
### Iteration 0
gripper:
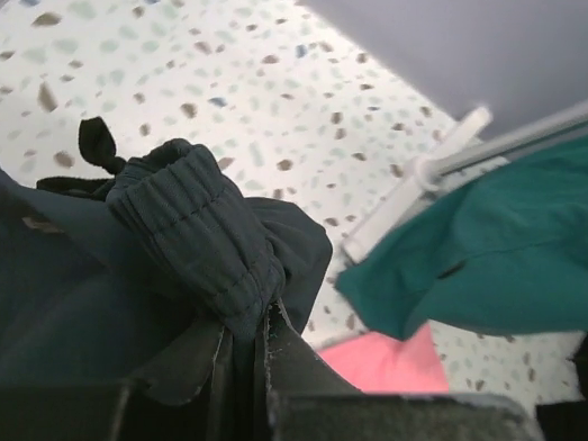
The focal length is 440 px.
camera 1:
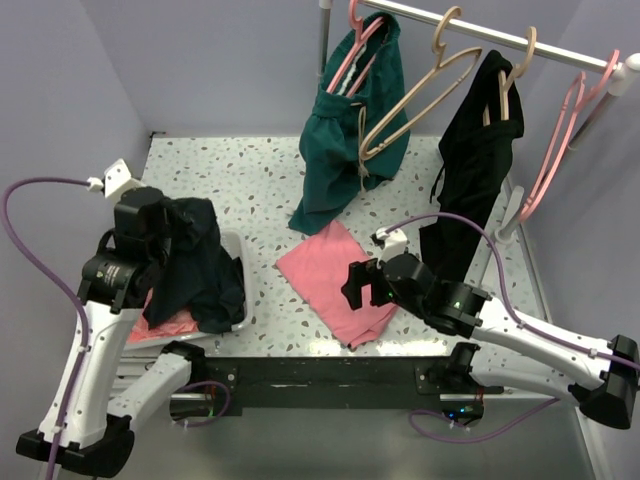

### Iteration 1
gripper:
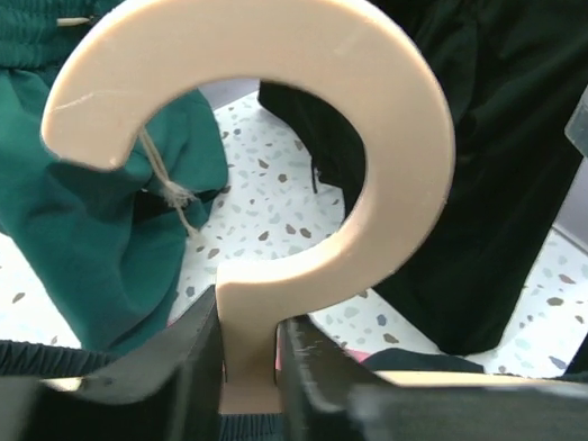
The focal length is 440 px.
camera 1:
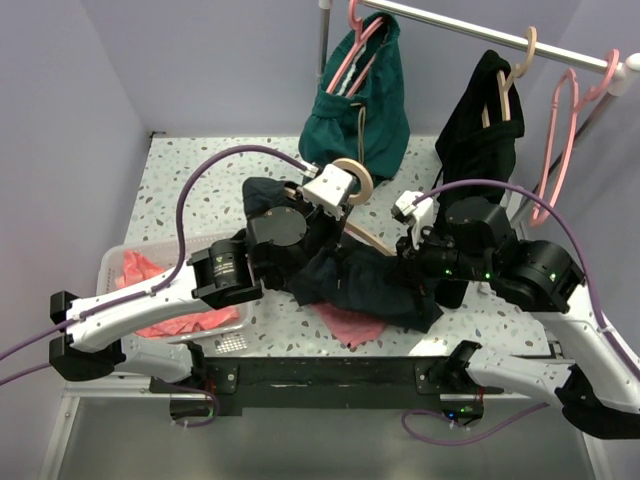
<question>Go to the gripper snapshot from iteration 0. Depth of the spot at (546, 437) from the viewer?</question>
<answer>Looks like 0.614 m.</answer>
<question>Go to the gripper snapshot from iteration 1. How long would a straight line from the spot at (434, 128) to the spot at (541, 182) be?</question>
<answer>0.300 m or so.</answer>
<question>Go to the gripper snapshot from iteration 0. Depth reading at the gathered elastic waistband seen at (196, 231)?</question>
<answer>Looks like 0.109 m.</answer>
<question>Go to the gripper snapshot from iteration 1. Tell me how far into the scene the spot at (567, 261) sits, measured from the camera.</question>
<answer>I'd estimate 0.623 m.</answer>
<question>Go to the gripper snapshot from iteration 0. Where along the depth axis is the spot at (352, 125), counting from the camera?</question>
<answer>About 0.610 m.</answer>
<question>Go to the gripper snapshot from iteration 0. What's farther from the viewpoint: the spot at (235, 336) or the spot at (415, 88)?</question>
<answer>The spot at (415, 88) lies farther out.</answer>
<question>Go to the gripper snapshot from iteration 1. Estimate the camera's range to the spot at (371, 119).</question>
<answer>I'd estimate 0.079 m.</answer>
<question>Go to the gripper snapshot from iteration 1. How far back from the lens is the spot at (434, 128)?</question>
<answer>Depth: 0.080 m.</answer>
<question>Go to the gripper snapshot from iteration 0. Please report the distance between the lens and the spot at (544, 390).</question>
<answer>Somewhere near 0.648 m.</answer>
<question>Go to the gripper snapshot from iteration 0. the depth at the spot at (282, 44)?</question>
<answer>0.592 m or so.</answer>
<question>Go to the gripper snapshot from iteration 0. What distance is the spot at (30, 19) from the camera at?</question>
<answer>Roughly 0.448 m from the viewpoint.</answer>
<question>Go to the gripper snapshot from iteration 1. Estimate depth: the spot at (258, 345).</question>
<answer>Around 0.120 m.</answer>
